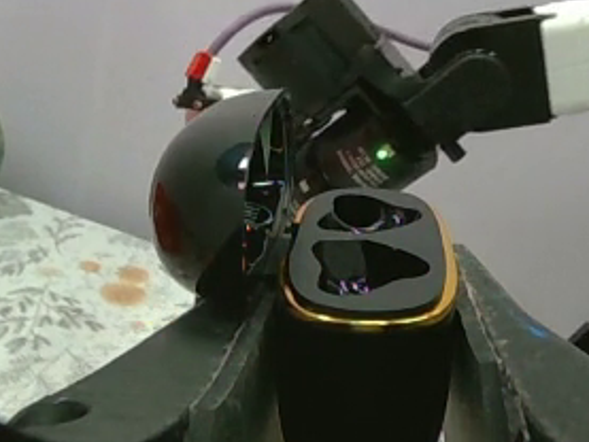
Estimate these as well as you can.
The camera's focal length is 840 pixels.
<question>Need to know how much deeper the point at <137, 177> is than the point at <556, 147>. Roughly is fine.</question>
<answer>15 centimetres</answer>
<question>Estimate the camera's range to the point at <94, 183>. Roughly is fine.</question>
<answer>92 centimetres</answer>
<question>Does the camera see the point at <311, 96> at a greater distance than the point at <313, 385>? (yes/no)</question>
<answer>Yes</answer>
<question>Between the point at <188, 364> and the point at <11, 43>, how much farther out is the latter? Roughly is fine.</question>
<answer>82 centimetres</answer>
<question>How far is the point at <313, 385> away from the point at <11, 43>? Roughly is fine.</question>
<answer>88 centimetres</answer>
<question>Roughly how far is the point at <137, 177> from the point at <311, 96> in the actual scene? Roughly is fine.</question>
<answer>47 centimetres</answer>
<question>Find the distance between the point at <188, 364> and the point at <556, 147>. Roughly is fine.</question>
<answer>72 centimetres</answer>
